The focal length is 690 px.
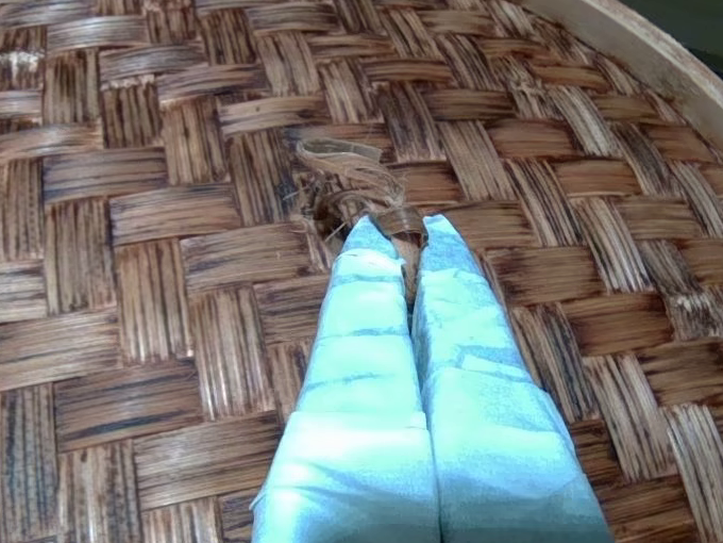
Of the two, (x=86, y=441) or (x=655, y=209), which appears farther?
(x=655, y=209)

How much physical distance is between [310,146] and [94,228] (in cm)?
5.1

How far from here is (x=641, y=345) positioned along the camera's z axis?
0.492 feet

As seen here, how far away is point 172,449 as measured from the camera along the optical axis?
12.0 centimetres

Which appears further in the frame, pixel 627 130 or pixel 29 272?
pixel 627 130

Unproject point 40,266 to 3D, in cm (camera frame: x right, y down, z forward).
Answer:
(-6.3, -0.1, 13.3)

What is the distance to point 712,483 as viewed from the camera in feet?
0.457

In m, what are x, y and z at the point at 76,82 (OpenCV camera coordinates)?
(-0.067, -0.044, 0.159)

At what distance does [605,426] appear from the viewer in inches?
5.47

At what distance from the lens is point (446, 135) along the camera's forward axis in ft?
0.551

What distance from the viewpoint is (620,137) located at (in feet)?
0.596

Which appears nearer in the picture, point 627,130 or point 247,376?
point 247,376

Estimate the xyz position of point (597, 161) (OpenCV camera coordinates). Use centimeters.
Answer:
(5.9, -2.8, 17.5)

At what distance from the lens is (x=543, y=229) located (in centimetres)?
15.9

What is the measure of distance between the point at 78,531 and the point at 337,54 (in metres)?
0.124

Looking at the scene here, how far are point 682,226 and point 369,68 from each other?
0.284 ft

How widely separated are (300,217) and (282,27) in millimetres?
61

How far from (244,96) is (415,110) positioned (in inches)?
1.64

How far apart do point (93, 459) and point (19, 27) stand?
112 mm

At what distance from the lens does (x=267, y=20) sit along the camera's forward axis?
17.9 cm

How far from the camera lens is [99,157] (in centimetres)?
14.8
